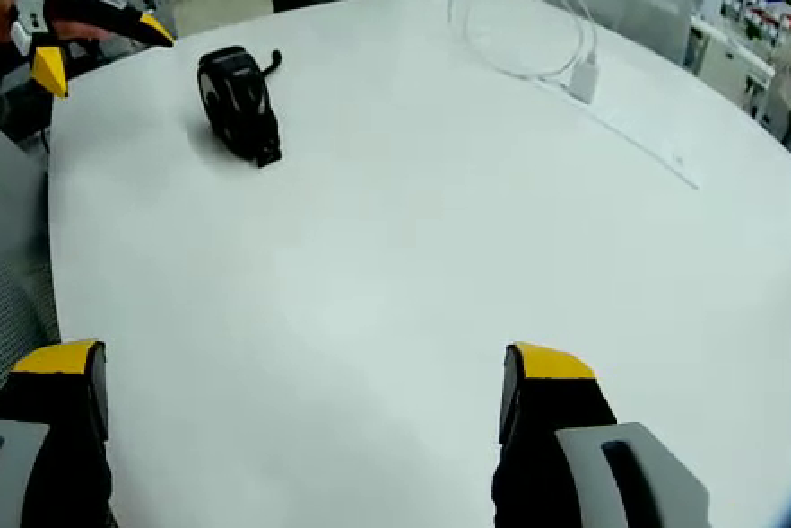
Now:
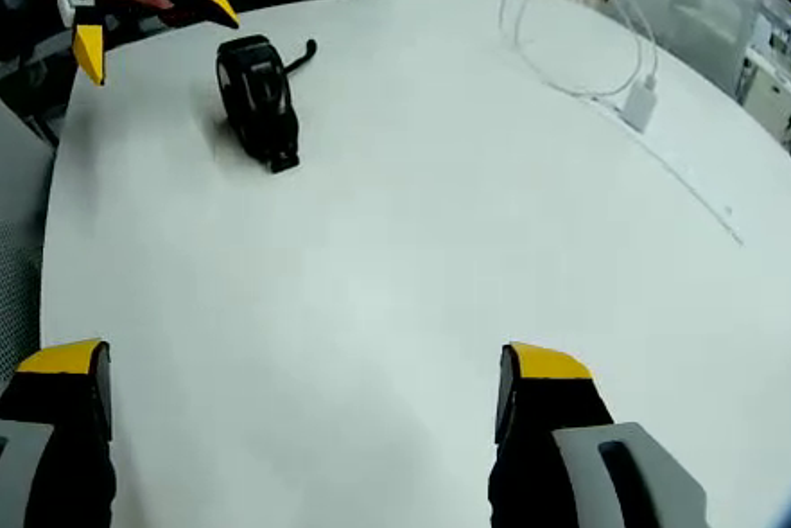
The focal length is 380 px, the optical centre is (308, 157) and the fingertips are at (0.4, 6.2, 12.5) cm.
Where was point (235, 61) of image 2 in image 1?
[219, 69]
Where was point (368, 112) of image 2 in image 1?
[338, 110]
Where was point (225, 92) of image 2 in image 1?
[207, 99]
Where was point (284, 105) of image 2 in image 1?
[263, 105]
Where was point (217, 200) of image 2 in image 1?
[205, 199]
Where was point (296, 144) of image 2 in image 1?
[277, 140]
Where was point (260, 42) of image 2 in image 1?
[238, 51]
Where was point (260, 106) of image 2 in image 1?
[244, 108]
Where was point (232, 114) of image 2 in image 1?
[214, 119]
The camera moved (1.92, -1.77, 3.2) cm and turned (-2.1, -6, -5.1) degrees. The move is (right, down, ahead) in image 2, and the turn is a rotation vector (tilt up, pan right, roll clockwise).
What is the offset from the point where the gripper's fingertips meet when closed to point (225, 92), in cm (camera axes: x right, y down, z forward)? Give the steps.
In image 1: (207, 99)
Lens distortion: small
Corrected for the turn = (207, 99) rotated by (2.1, 6, 5.1) degrees = (254, 79)
Parallax in x = 254 − 225 = 29 px
Pixels from centre = 254 − 308 = -54 px
Depth = (focal length × move right − pixels from centre × move ahead) / parallax = (380 × 1.92 − (-54) × 3.2) / 29 = (729.6 − (-172.8)) / 29 = 902.4 / 29 = 31.1 cm
Right of the camera ≈ -7.0 cm
Down from the camera ≈ -5.4 cm
From the fingertips = (right, down, depth) − fingertips = (-7.0, -5.4, 31.1) − (0.4, 6.2, 12.5) = (-7.4, -11.6, 18.6) cm
Between the fingers? no
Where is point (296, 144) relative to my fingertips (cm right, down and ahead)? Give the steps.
In image 1: (277, 140)
Lens distortion: small
Corrected for the turn = (277, 140) rotated by (2.1, 6, 5.1) degrees = (319, 125)
Parallax in x = 319 − 296 = 23 px
Pixels from centre = 319 − 308 = 11 px
Depth = (focal length × move right − pixels from centre × move ahead) / parallax = (380 × 1.92 − 11 × 3.2) / 23 = (729.6 − 35.2) / 23 = 694.4 / 23 = 30.2 cm
Right of the camera = (x − centre x) × depth / focal length = (296 − 308) × 30.2 / 380 = -1.0 cm
Down from the camera = (y − centre y) × depth / focal length = (144 − 157) × 30.2 / 380 = -1.0 cm
From the fingertips = (right, down, depth) − fingertips = (-1.0, -1.0, 30.2) − (0.4, 6.2, 12.5) = (-1.4, -7.2, 17.7) cm
Between the fingers? no
